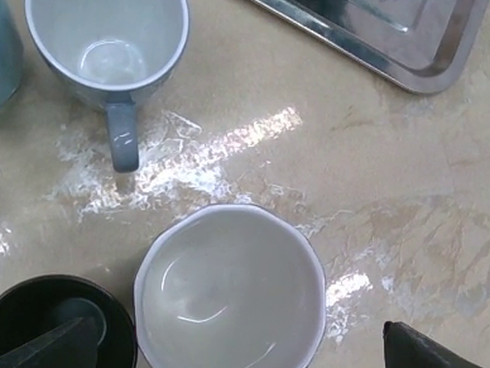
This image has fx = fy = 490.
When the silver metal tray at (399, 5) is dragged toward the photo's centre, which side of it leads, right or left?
Left.
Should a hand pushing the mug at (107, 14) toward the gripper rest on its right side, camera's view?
No.
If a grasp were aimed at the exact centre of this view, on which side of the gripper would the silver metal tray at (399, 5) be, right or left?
Right.
